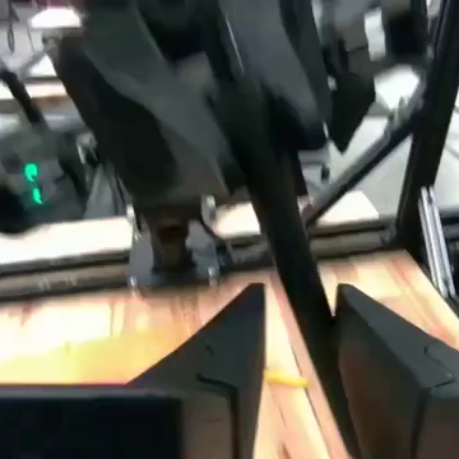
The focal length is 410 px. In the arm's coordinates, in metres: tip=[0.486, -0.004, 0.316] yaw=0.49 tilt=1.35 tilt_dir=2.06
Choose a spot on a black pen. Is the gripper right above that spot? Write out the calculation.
Black pen: pixel (291, 256)
Where the gripper would land: (307, 304)
Offset right in the image: about -0.004 m
Offset up in the image: about -0.001 m
Image right, in the arm's axes = (cos(yaw), sin(yaw)) = (cos(0.49), sin(0.49)) = (0.882, 0.471)
Image up, in the arm's axes = (-sin(yaw), cos(yaw)) = (-0.471, 0.882)
Move = offset right * image right + offset up * image up = -0.004 * (0.882, 0.471) + (-0.001) * (-0.471, 0.882) = (-0.003, -0.003) m
Target = tip + move = (0.486, -0.004) + (-0.003, -0.003) = (0.483, -0.007) m
Length of the move = sqrt((-0.003)^2 + (-0.003)^2) = 0.004 m
Lined up (within 0.02 m)? 0.004 < 0.02, so yes
